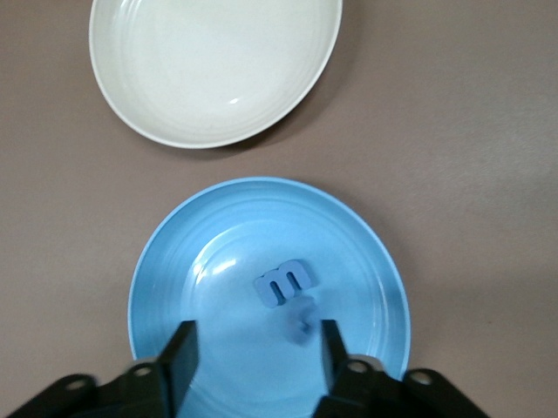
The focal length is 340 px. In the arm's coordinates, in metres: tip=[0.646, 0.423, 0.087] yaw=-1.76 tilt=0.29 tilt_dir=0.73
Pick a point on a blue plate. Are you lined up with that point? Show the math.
Blue plate: at (235, 231)
Going straight down, the gripper lands at: (293, 297)
Offset right in the image ≈ -0.045 m
Offset up in the image ≈ 0.050 m
Image right, in the arm's axes = (cos(yaw), sin(yaw)) = (cos(-1.76), sin(-1.76)) = (-0.188, -0.982)
Image up, in the arm's axes = (-sin(yaw), cos(yaw)) = (0.982, -0.188)
Move = offset right × image right + offset up × image up = -0.045 × (-0.188, -0.982) + 0.050 × (0.982, -0.188) = (0.058, 0.035) m
Goal = tip + move = (0.646, 0.423) + (0.058, 0.035) = (0.704, 0.458) m
Length of the move = √(0.058² + 0.035²) = 0.068 m
Lined up (within 0.02 m)? 0.068 ≥ 0.02, so no
